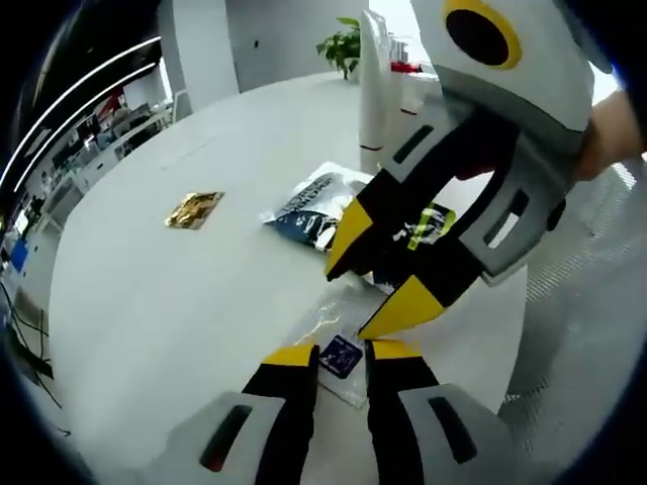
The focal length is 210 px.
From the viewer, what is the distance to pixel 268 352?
0.121 meters

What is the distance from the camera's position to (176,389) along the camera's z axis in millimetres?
97

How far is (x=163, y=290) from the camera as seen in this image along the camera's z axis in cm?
15.1

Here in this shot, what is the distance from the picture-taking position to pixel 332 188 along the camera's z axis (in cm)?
21.5

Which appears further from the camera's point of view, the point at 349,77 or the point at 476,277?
the point at 349,77

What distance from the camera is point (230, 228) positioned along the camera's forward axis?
7.69 inches

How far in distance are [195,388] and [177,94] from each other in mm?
1843

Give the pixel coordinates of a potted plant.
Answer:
(344, 45)

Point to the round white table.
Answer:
[182, 303]

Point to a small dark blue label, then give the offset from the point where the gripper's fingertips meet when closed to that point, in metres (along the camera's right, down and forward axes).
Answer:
(341, 356), offset (0.010, 0.019, -0.007)

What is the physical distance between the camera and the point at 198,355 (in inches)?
4.60

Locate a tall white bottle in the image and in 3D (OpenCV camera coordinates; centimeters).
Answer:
(372, 91), at (4.2, -14.4, 16.4)

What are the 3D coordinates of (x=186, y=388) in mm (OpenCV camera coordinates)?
(-100, 103, 99)

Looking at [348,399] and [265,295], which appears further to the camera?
[265,295]

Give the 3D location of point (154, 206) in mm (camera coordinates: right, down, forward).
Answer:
(-263, -54, 242)

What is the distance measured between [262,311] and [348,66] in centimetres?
97.8

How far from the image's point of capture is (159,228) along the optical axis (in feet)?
0.681

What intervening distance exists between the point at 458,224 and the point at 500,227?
0.061ft

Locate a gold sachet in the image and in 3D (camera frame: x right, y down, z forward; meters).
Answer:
[194,209], at (-0.162, -0.040, 0.222)

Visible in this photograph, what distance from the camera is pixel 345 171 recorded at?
237 mm

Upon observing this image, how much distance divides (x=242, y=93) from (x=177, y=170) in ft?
2.857
